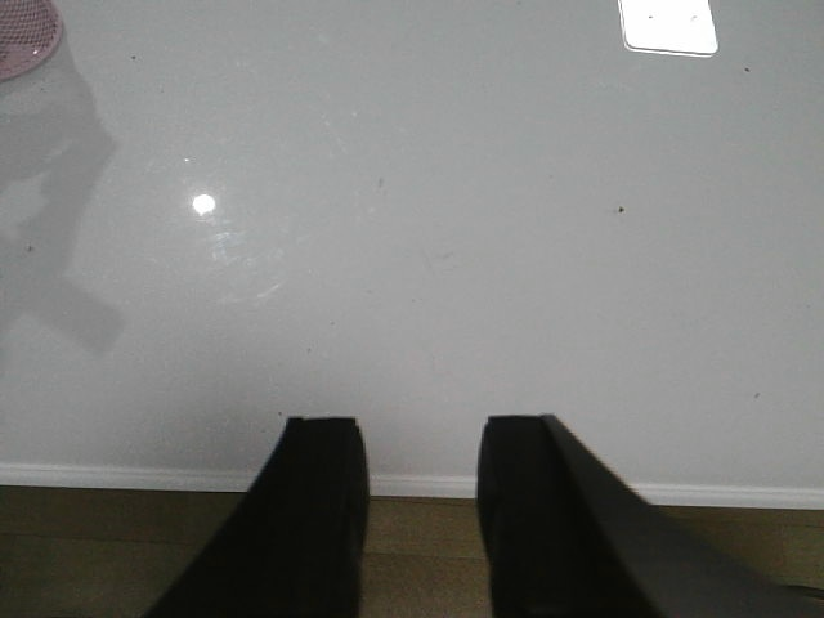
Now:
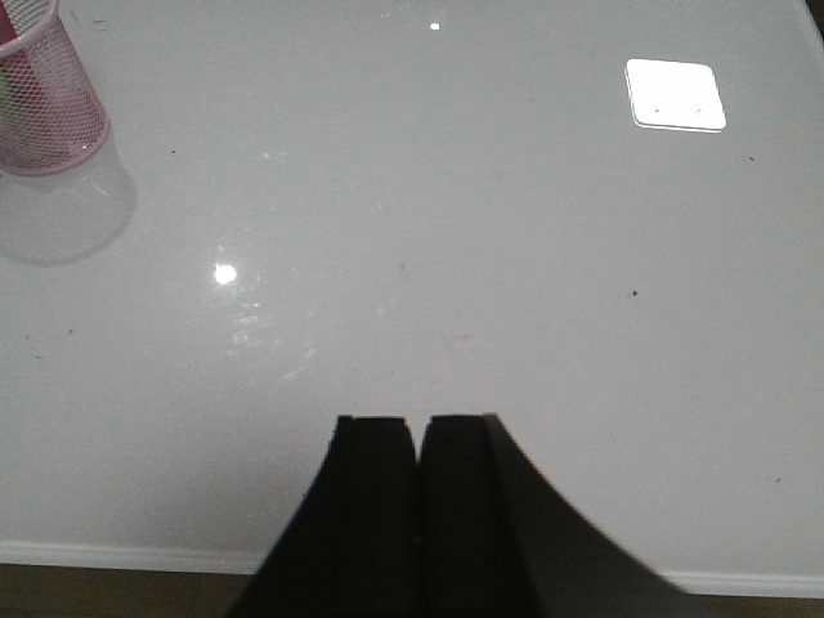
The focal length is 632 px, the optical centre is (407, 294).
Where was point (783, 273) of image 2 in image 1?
[773, 189]
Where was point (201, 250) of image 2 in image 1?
[166, 163]
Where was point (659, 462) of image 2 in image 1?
[641, 378]
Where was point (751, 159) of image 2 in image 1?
[745, 70]
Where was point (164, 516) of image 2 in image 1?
[136, 436]
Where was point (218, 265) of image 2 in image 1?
[185, 179]
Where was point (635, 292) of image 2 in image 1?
[621, 209]
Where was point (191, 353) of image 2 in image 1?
[159, 271]
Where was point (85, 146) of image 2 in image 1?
[36, 50]
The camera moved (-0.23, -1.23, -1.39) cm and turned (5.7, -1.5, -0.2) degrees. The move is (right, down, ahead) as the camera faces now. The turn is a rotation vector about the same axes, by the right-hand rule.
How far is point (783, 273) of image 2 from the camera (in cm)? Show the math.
Match in image 1: (773, 189)
Lens distortion: small
With the camera's turn undone = (773, 189) rotated by (-5.7, 1.5, 0.2) degrees = (791, 253)
Disparity in y = 253 - 273 = -20 px
Pixels from centre = 253 - 294 = -41 px
Depth = (focal length * move down - pixels from centre * move ahead) / disparity = (632 * (-1.23) - (-41) * (-1.39)) / (-20) = (-777.36 - 56.99) / (-20) = -834.35 / (-20) = 41.7 cm
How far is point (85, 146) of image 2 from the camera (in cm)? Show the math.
Match in image 1: (36, 50)
Lens distortion: small
With the camera's turn undone = (36, 50) rotated by (-5.7, 1.5, 0.2) degrees = (70, 122)
Disparity in y = 122 - 146 = -24 px
Pixels from centre = 122 - 294 = -172 px
Depth = (focal length * move down - pixels from centre * move ahead) / disparity = (632 * (-1.23) - (-172) * (-1.39)) / (-24) = (-777.36 - 239.08) / (-24) = -1016.44 / (-24) = 42.4 cm
